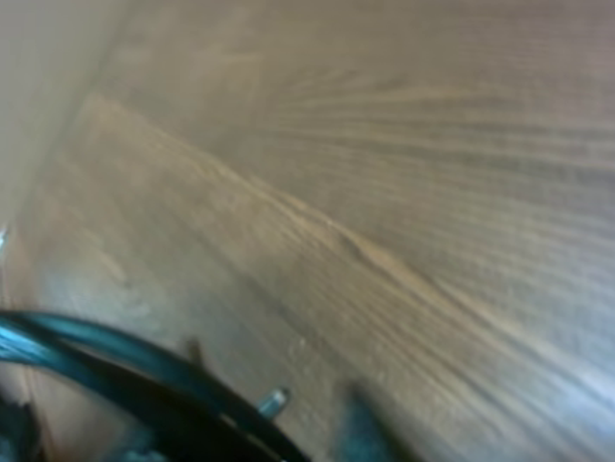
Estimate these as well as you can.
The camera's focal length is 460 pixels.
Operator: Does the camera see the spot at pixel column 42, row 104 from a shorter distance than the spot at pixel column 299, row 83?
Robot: Nope
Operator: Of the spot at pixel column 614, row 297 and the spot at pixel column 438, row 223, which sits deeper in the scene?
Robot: spot at pixel column 438, row 223
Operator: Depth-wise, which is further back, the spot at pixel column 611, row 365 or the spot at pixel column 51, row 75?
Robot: spot at pixel column 51, row 75
